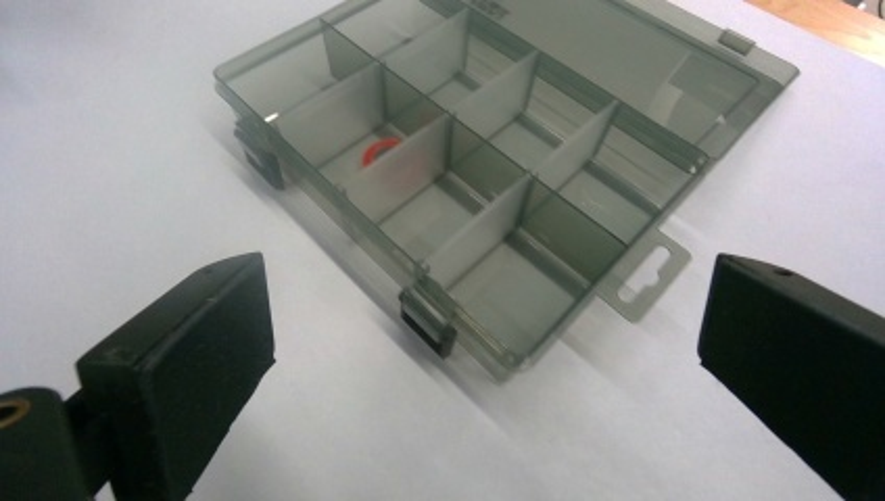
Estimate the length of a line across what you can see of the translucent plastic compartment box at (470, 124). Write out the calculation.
Real size ≈ 21.0 cm
Endpoints: (304, 26), (682, 248)
Size in pixels = √((682 − 304)² + (248 − 26)²) = 438 px
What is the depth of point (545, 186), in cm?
18.5
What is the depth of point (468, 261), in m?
0.201
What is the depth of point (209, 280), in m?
0.078
